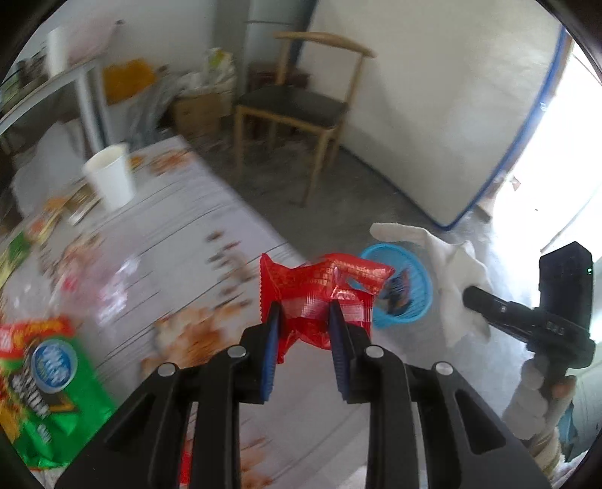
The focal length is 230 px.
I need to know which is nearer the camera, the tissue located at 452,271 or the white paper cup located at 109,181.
tissue
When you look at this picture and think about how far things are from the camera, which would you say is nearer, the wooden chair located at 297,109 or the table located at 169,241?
table
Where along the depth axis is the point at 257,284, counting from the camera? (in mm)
242
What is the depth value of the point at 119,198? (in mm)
259
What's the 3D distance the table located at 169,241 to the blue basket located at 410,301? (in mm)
638
